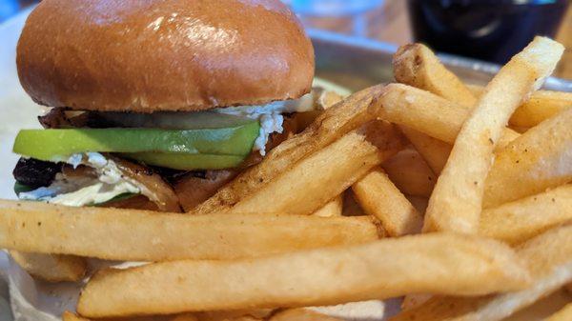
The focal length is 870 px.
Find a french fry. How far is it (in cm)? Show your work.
Pixel: (484, 136)
Endpoints: (435, 230), (540, 37)
Size in the image = √((540 - 435)² + (230 - 37)²) = 220 px
Real size ≈ 7.0 cm
Depth = focal length · real size / size in the image = 870 · 7.0 / 220 = 27.7 cm
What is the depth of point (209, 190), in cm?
32.2
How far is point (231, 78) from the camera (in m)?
0.30
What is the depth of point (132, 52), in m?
0.30
